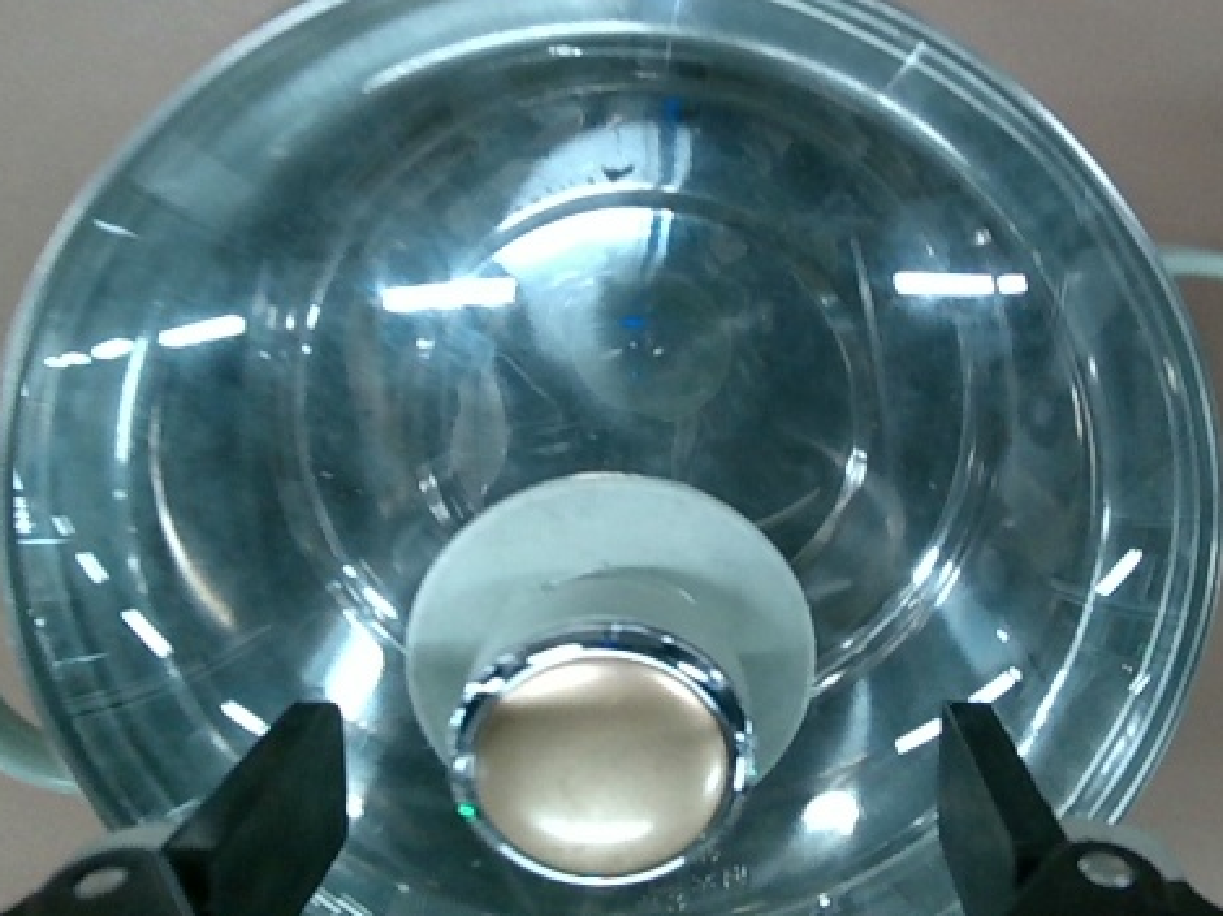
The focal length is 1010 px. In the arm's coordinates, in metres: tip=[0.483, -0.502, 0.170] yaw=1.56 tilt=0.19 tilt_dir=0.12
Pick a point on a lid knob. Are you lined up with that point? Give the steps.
Lid knob: at (597, 753)
Spot straight below the gripper: (644, 723)
Error right in the image ≈ -0.006 m
Error up in the image ≈ 0.009 m, ignoring height (the point only appears below the landing spot because of the viewpoint)
Image right, in the arm's axes = (cos(yaw), sin(yaw)) = (cos(1.56), sin(1.56)) = (0.011, 1.000)
Image up, in the arm's axes = (-sin(yaw), cos(yaw)) = (-1.000, 0.011)
Move = error right × image right + error up × image up = -0.006 × (0.011, 1.000) + 0.009 × (-1.000, 0.011) = (-0.009, -0.006) m
New position = tip + move = (0.483, -0.502) + (-0.009, -0.006) = (0.474, -0.508) m
Length of the move = √((-0.009)² + (-0.006)²) = 0.011 m
Lined up (within 0.02 m)? 0.011 < 0.02, so yes
